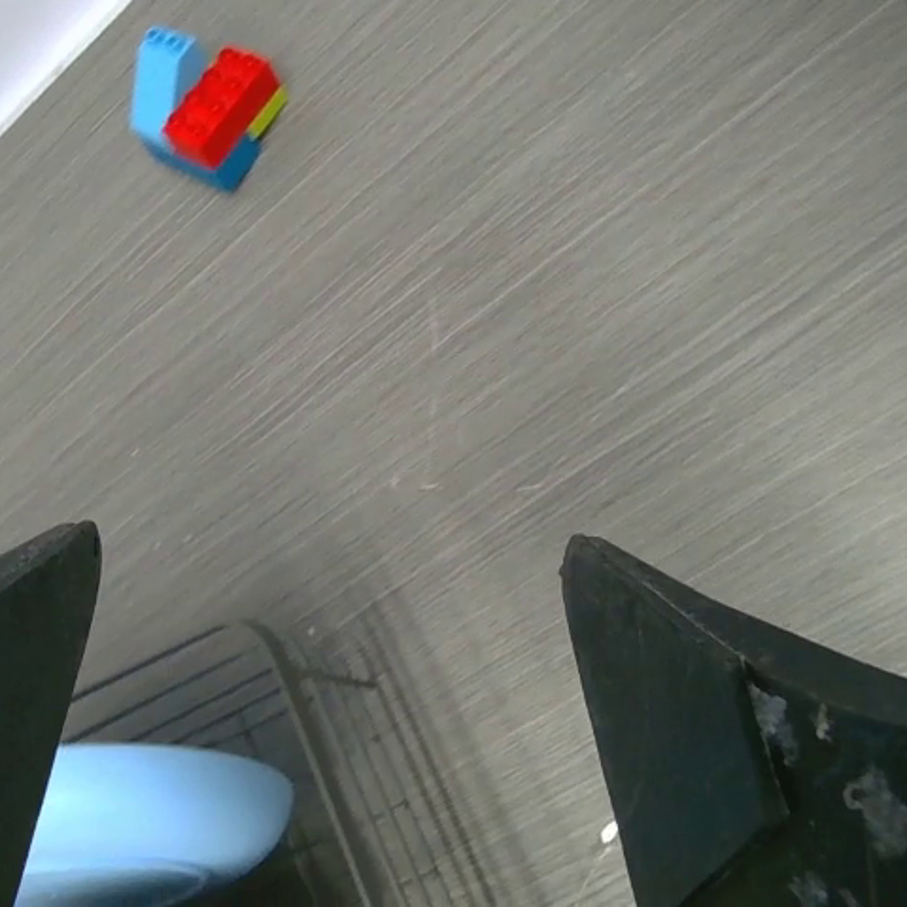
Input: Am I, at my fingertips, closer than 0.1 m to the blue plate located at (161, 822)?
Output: no
